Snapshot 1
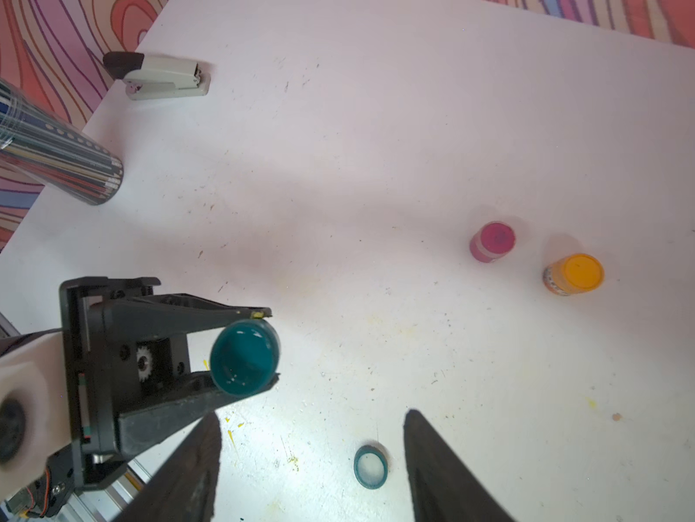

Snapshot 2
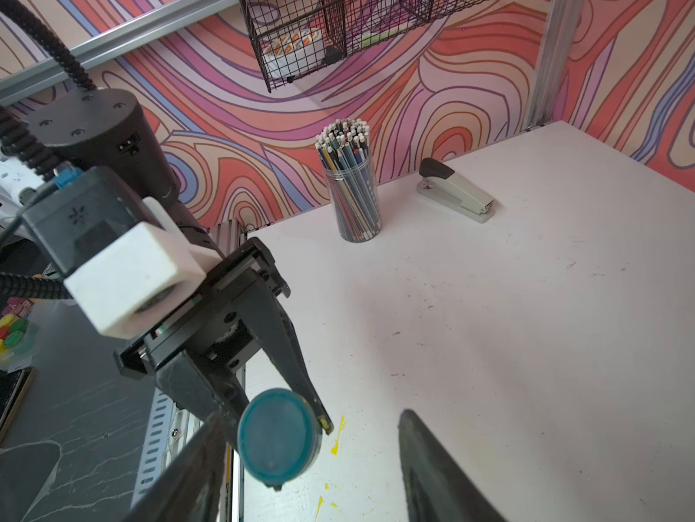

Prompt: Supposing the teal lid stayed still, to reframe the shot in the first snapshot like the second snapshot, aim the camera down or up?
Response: up

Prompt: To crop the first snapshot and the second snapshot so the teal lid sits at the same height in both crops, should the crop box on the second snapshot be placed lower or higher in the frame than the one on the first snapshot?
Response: lower

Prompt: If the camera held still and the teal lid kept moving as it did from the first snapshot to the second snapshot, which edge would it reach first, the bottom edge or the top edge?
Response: the bottom edge

